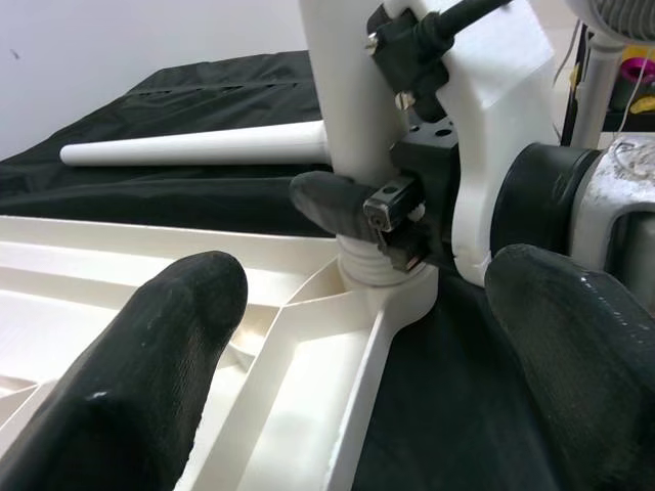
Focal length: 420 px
What's the distance to pixel (627, 201) from the camera position? (Unit: centimetres)

10.6 cm.

please estimate depth for the corner socket seen at (388, 291)
(Unit: centimetres)

21.0 cm.

Which is closer to the camera if you compare pixel (462, 252) and pixel (621, 254)?

Pixel (621, 254).

Is the gap between the camera and pixel (527, 112) smaller than 30 cm? Yes or no?

Yes.

What is the distance between the camera and pixel (142, 333)? (Unit: centimetres)

6.2 cm.

How far into the scene is pixel (320, 62), counting from the camera? (Unit: centimetres)

14.6 cm.

Say whether pixel (531, 161) is located less than 6 cm from the camera that shot this. Yes or no?

No.

